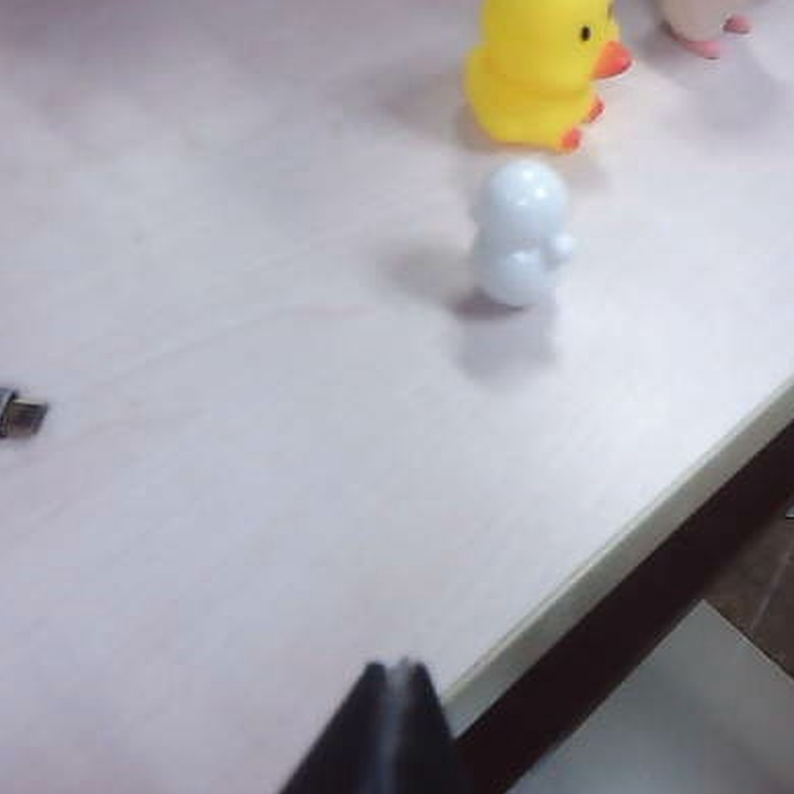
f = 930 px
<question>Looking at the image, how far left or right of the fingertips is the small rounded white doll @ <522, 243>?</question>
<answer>Right 0.6 in</answer>
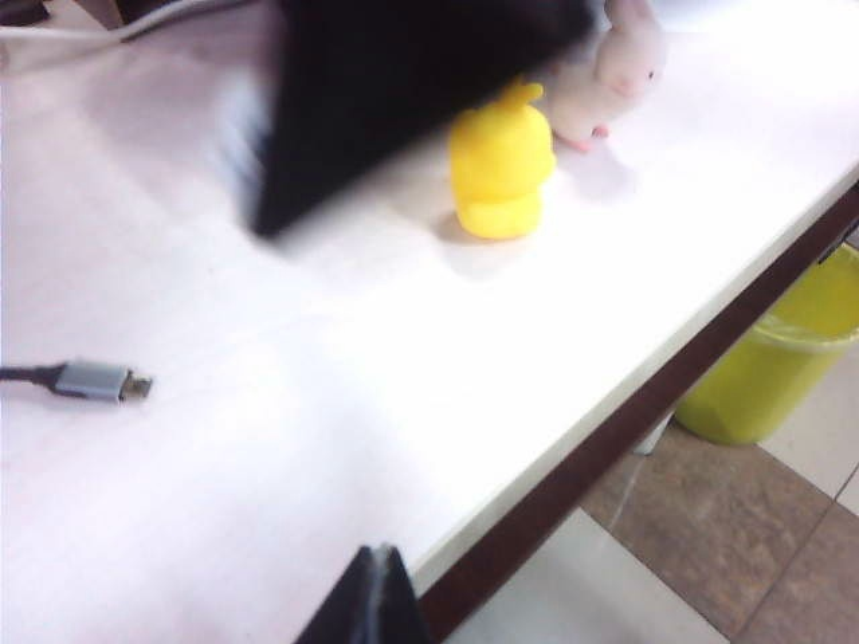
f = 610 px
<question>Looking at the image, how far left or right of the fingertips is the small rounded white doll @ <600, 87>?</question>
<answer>Right 3.0 in</answer>
